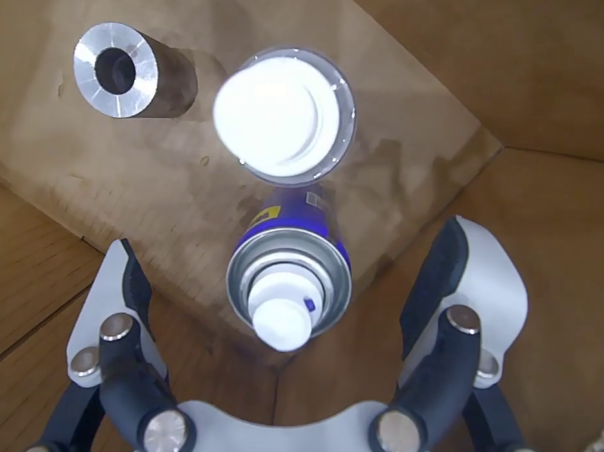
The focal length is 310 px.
- A gripper sweeps horizontally across the image from the left edge to the right edge. Which does it pass first, the short metal cylinder located at (127, 75) or the white cap located at (296, 113)?
A. the short metal cylinder B. the white cap
- A
- Switching sharp focus from the short metal cylinder located at (127, 75) to the white cap located at (296, 113), should the focus distance move farther or nearer?
A. farther B. nearer
- B
- Which way should a wrist camera swing, right or left, to re-center its view from the white cap located at (296, 113) to the short metal cylinder located at (127, 75)?
A. right B. left
- B
